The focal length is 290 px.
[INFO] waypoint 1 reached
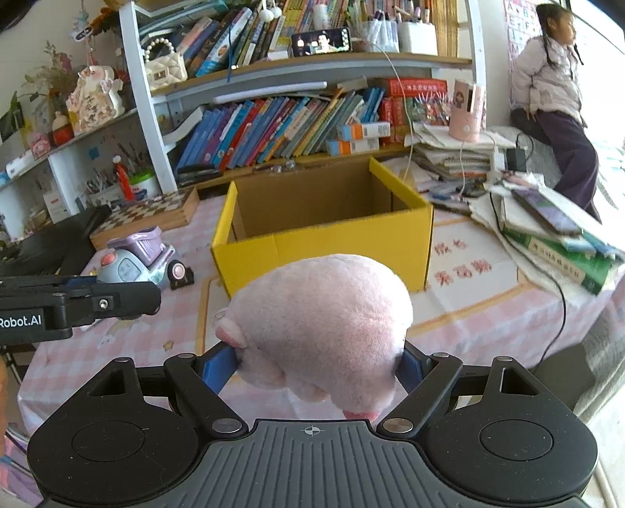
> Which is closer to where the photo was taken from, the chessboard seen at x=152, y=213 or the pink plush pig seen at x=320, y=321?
The pink plush pig.
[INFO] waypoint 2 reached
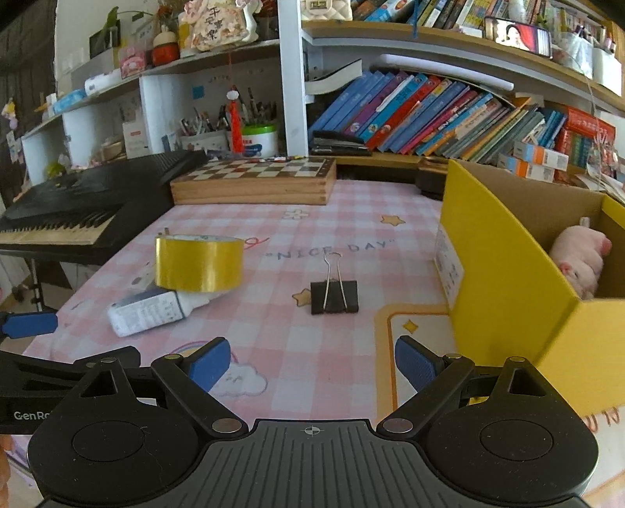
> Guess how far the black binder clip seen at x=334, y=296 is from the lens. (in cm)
About 25.2 cm.
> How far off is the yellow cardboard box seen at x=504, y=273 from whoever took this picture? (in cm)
About 14.3 cm.
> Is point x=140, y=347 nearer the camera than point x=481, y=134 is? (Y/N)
Y.
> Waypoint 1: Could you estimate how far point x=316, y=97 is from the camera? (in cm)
About 71.6 cm.
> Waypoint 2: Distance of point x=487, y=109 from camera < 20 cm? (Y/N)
N.
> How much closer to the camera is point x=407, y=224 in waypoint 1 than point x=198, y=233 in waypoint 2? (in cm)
8.8 cm.
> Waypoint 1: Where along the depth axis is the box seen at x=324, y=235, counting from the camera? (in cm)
About 29.5 cm.
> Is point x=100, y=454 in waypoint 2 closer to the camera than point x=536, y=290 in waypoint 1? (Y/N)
Y.
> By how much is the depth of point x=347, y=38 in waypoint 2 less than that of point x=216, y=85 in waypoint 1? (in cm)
18.3 cm.
